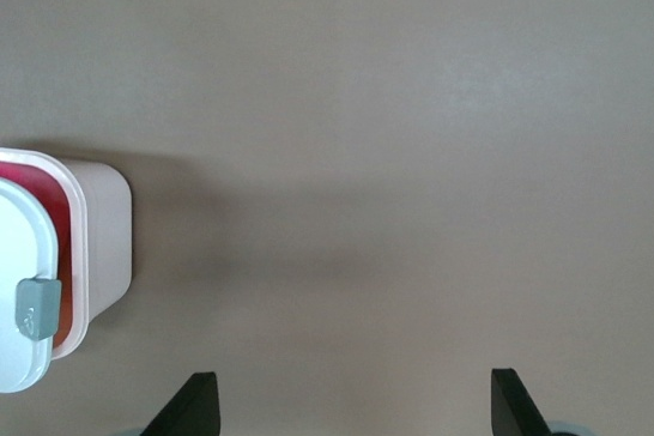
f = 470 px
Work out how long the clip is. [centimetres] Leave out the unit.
6.5
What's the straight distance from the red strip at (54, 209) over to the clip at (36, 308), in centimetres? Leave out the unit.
10.2
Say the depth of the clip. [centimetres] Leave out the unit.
45.9
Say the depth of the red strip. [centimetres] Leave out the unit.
48.2
